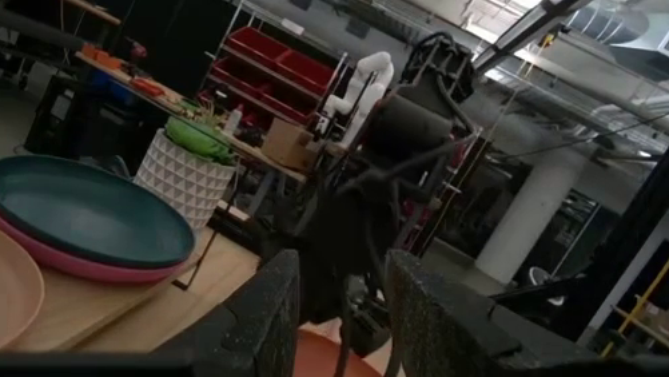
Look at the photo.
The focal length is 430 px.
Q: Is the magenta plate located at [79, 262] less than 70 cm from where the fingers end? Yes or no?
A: Yes
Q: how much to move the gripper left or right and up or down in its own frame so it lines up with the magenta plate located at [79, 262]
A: Left 19.6 cm; down 11.4 cm
